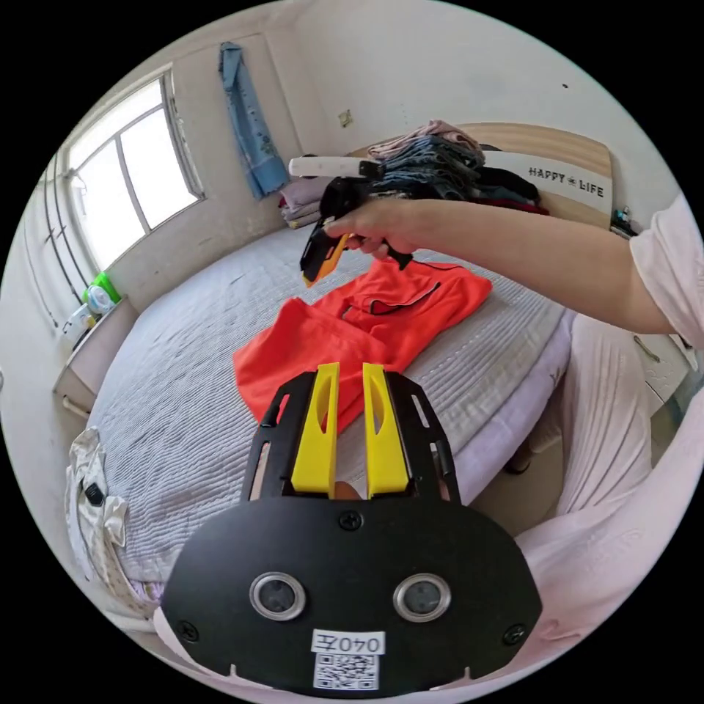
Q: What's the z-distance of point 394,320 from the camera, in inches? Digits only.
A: 13.2
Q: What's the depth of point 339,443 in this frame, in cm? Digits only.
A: 23.5
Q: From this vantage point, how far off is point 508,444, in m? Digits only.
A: 0.196
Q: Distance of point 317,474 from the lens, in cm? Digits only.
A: 6.4
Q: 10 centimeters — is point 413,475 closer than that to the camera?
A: yes
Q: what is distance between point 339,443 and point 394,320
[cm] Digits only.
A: 20.9
